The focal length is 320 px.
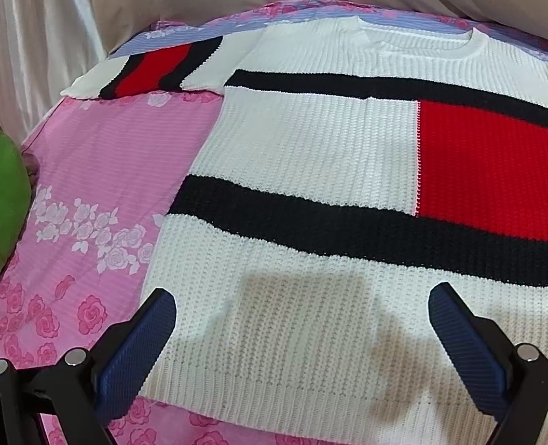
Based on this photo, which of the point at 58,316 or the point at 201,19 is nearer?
the point at 58,316

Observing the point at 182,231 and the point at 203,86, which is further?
the point at 203,86

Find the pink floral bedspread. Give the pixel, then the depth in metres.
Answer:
[104,170], 0.346 metres

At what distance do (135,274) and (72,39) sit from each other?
54.9 cm

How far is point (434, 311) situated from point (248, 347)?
0.137 meters

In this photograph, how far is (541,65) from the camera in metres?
0.312

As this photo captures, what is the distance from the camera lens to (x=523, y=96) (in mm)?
290

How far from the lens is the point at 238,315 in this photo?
8.54 inches

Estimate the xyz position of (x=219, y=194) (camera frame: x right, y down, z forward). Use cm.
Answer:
(-4.7, -2.3, 26.9)

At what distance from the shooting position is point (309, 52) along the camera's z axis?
1.252ft

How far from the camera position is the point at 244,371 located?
7.77 inches

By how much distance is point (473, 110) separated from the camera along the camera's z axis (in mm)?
285

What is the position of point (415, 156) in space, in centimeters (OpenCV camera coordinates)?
(12.6, -5.8, 26.1)

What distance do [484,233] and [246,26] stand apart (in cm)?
50.2

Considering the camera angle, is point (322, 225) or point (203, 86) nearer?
point (322, 225)

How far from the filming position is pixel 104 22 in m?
0.499

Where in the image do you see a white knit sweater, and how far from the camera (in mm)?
(327,149), 280 mm

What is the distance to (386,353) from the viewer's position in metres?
0.186

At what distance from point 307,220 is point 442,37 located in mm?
382
